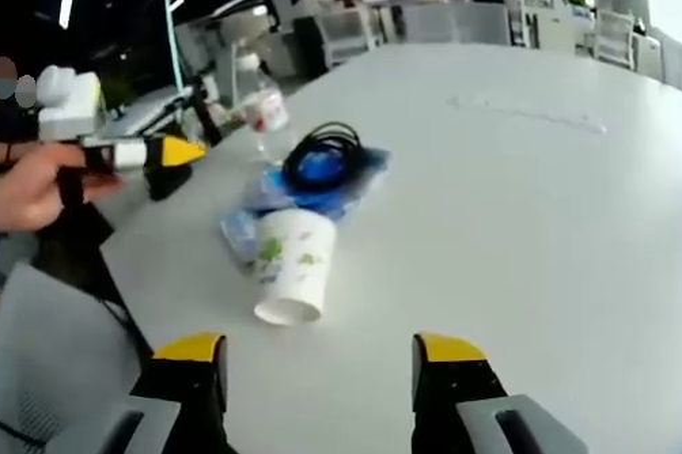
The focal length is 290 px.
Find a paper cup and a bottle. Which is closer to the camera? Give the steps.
Paper cup: at (294, 237), depth ≈ 23.0 cm
Bottle: at (258, 93), depth ≈ 38.1 cm
Depths: 23.0 < 38.1
Closer to the camera: paper cup
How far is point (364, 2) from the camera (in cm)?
275.6
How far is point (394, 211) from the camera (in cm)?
30.0
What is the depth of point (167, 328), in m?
0.261
